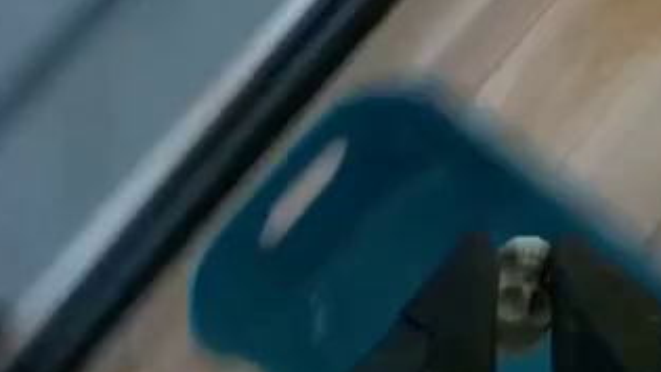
Of the two, the teal bin located at (334, 234) and the small pale trinket located at (521, 282), the one nearest the camera is the small pale trinket.
In this image, the depth of point (630, 108) is roughly 22 cm.
Seen from the camera, of point (110, 291) and point (200, 7) the further one is point (200, 7).
